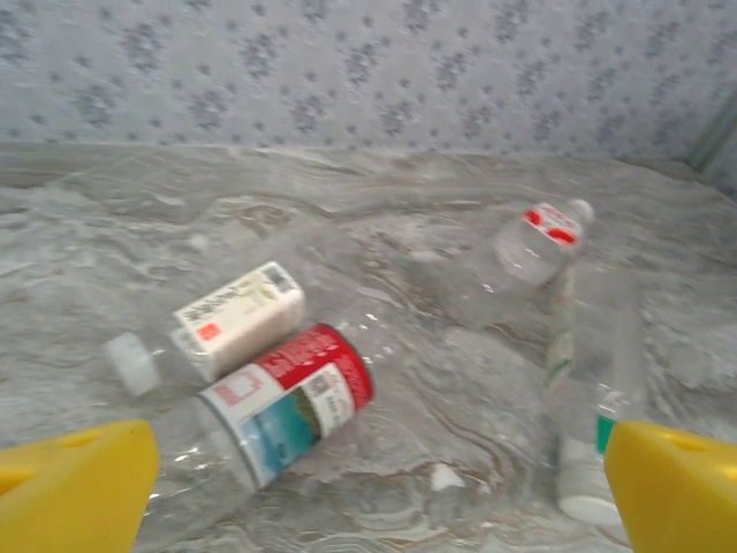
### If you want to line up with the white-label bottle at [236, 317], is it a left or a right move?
left

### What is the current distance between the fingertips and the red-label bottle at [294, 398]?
about 17.3 centimeters

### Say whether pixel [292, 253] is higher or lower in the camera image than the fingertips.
higher

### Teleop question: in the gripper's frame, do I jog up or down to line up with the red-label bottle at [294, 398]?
down

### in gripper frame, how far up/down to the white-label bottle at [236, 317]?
down: 8.3 centimeters

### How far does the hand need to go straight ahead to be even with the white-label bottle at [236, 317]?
about 19.2 centimeters

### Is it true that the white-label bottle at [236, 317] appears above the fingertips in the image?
yes

